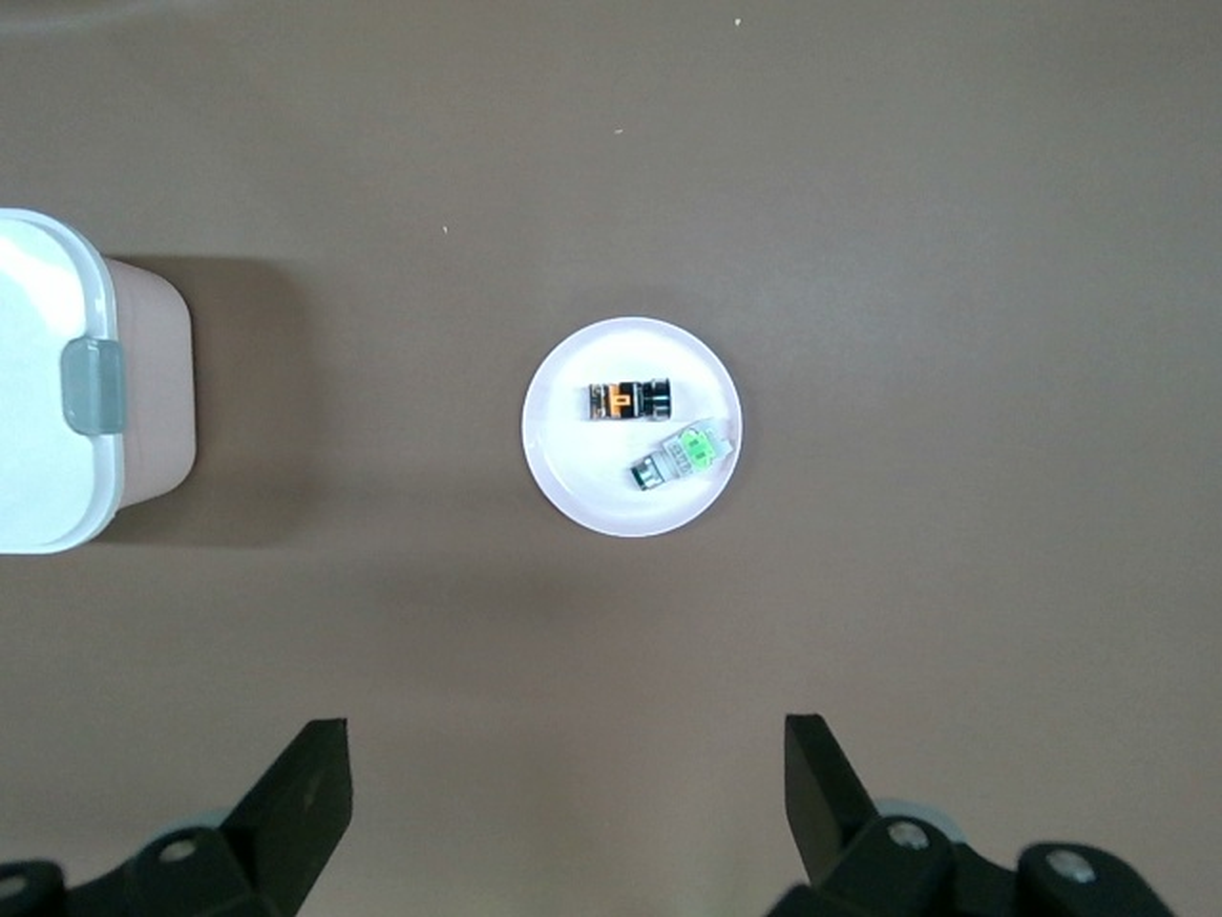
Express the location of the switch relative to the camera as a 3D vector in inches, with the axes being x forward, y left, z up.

[24.4, -0.4, 2.1]

